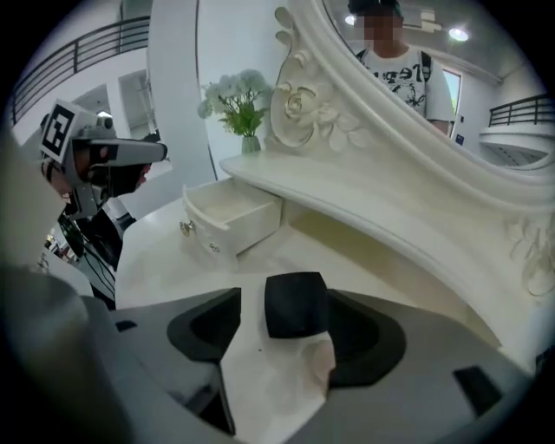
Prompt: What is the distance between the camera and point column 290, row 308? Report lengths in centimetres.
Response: 11.4 centimetres

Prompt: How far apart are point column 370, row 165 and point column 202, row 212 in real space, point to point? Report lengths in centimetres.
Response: 30.2 centimetres

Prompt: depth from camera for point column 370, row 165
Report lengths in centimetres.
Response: 16.1 centimetres

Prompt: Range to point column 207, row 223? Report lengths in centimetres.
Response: 12.8 centimetres

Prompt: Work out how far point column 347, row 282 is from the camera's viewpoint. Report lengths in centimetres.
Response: 15.3 centimetres

